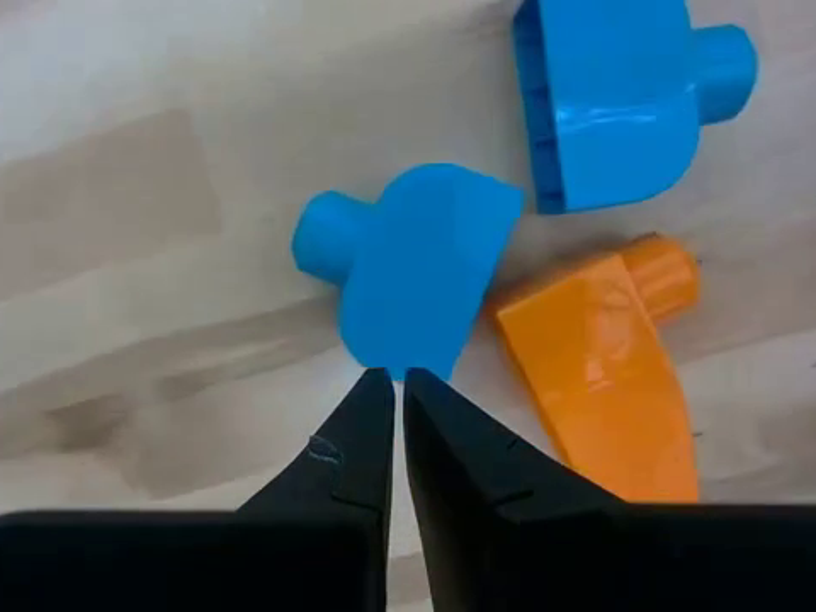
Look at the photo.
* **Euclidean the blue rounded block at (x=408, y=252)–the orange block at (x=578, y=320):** 5.2 centimeters
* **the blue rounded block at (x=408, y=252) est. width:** 5.8 centimeters
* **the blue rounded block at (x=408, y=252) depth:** 15.6 centimeters
